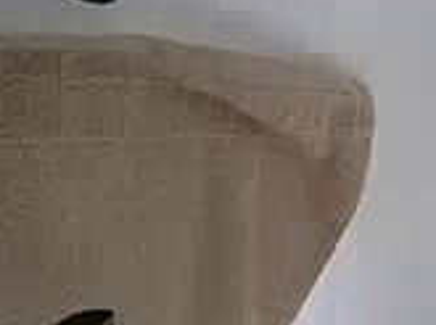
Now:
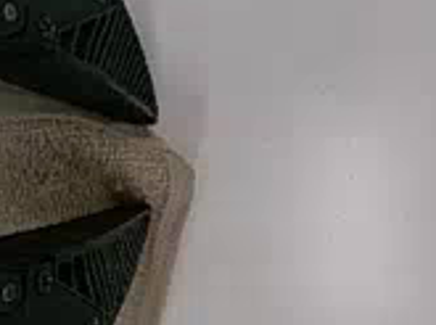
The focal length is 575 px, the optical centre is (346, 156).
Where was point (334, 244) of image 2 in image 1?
[407, 199]
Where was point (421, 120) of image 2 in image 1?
out of view
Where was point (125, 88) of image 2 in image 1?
moved
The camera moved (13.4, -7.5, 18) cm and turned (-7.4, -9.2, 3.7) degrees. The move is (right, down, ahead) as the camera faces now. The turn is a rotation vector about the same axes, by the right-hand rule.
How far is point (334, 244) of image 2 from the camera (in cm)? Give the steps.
Match in image 1: (407, 199)
Lens distortion: small
Corrected for the turn = (407, 199) rotated by (7.4, 9.2, -3.7) degrees = (503, 117)
Shift in x = 503 - 334 = 169 px
Pixels from centre = 503 - 346 = 157 px
Depth = (focal length * move right - pixels from centre * move ahead) / shift = (575 * 13.4 - 157 * 18) / 169 = (7705 - 2826) / 169 = 4879 / 169 = 28.9 cm
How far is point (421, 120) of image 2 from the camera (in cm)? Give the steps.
Match in image 1: out of view, so can't triangulate
Estimated depth: about 28.8 cm
